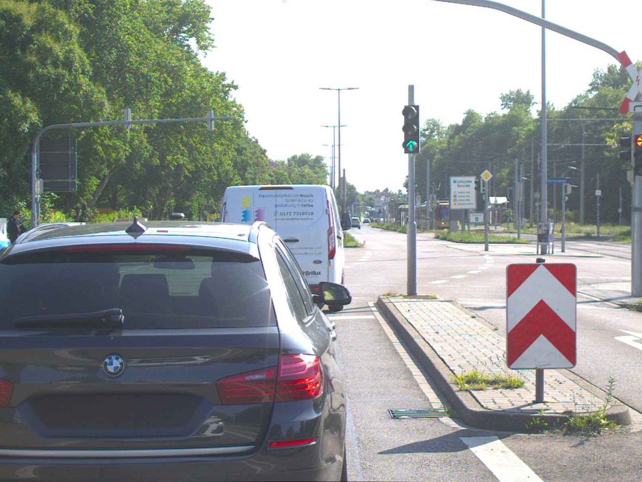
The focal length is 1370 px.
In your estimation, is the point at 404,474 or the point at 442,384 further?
the point at 442,384

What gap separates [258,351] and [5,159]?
57.5 m

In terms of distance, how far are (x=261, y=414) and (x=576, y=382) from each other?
694cm

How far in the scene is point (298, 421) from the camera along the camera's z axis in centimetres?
532

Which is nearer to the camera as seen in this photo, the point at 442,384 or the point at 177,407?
the point at 177,407

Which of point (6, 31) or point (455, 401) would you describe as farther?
point (6, 31)

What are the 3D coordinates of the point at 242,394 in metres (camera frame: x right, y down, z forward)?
(-0.30, 0.58, 5.23)

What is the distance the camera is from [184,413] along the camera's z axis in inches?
211

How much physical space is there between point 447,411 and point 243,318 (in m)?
5.54

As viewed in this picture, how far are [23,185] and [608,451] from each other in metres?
55.0

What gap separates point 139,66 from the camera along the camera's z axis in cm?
6633

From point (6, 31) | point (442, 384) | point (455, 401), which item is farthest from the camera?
point (6, 31)

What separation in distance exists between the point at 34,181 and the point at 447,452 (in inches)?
2158

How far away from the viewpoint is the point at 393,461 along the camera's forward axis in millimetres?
8439

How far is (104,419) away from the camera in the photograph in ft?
17.2

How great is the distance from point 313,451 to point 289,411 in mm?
179

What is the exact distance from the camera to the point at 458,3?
2671cm

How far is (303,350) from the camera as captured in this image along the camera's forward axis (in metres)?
5.27

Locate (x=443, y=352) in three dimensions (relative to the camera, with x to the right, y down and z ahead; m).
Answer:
(1.24, 1.12, 13.92)

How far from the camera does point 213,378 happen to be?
17.2 ft

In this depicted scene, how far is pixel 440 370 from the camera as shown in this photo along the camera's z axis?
511 inches

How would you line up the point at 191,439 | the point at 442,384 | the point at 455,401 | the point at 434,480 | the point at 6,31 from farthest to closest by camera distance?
1. the point at 6,31
2. the point at 442,384
3. the point at 455,401
4. the point at 434,480
5. the point at 191,439

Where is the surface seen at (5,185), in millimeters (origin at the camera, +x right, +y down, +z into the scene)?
(-13967, -2450, 60703)
